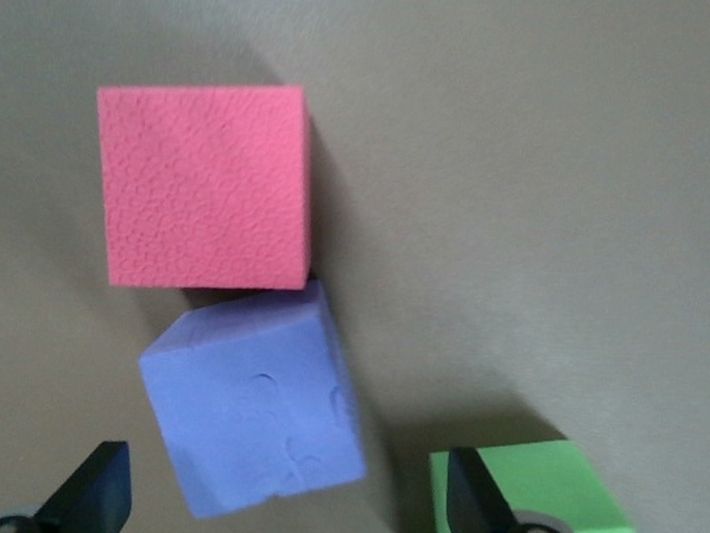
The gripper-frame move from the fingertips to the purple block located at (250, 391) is 1.1 centimeters to the left, 2.6 centimeters up and 0.3 centimeters back.
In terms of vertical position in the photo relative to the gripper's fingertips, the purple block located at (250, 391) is further up.
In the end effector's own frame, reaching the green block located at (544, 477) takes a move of 9.6 centimeters to the right, 2.3 centimeters down and 4.3 centimeters forward.
